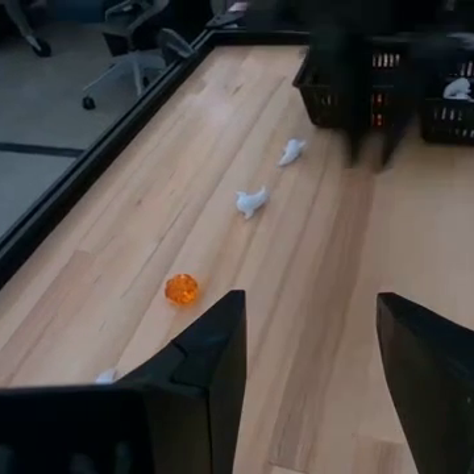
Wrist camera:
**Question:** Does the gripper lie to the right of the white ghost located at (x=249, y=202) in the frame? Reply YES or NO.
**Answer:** YES

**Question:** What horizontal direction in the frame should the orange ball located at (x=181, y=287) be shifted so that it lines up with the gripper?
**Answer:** Right

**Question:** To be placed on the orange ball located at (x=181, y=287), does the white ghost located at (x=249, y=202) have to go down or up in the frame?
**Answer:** Down

